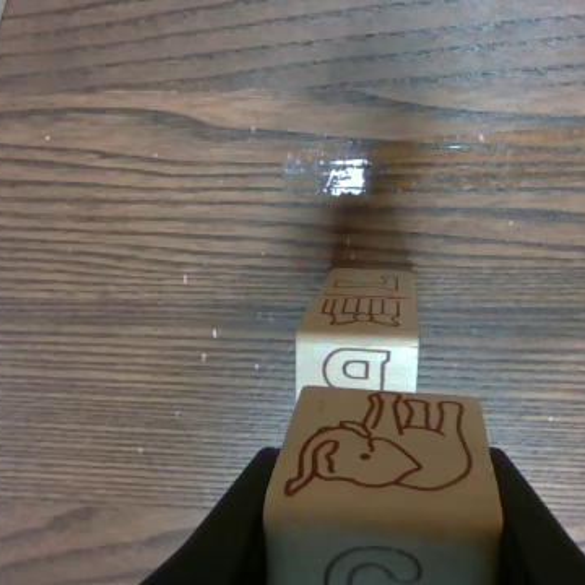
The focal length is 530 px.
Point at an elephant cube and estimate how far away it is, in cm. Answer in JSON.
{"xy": [382, 501], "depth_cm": 7.2}
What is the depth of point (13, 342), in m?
0.20
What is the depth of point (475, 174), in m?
0.17
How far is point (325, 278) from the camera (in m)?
0.19
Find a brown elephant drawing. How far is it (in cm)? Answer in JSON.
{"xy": [400, 447], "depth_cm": 8.2}
